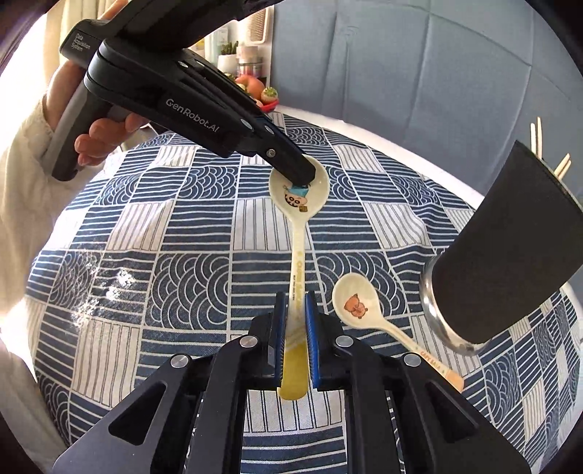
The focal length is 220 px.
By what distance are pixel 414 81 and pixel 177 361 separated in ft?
1.61

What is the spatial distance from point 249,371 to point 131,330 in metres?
0.13

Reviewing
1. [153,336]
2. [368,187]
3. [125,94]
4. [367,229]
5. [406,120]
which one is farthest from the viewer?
[406,120]

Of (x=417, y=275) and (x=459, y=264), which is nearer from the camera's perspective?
(x=459, y=264)

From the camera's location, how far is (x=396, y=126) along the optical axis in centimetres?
37.4

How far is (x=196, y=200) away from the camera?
0.24m

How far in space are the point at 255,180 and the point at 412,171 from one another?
0.880 ft

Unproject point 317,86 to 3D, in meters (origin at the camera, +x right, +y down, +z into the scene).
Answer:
(0.064, -0.363, 0.426)

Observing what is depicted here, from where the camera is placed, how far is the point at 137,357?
12.3 centimetres

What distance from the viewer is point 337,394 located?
125mm

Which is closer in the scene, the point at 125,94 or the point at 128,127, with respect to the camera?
the point at 125,94

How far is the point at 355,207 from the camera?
0.25 metres

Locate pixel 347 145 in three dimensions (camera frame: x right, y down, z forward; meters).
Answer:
(0.100, -0.170, 0.356)

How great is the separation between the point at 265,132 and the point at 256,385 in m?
0.12

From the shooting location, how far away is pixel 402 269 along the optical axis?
19.8cm

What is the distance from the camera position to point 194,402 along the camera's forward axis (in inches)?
2.25

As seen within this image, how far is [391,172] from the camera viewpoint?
12.67 inches

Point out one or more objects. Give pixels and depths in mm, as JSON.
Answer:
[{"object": "tablecloth", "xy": [190, 277], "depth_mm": 175}]
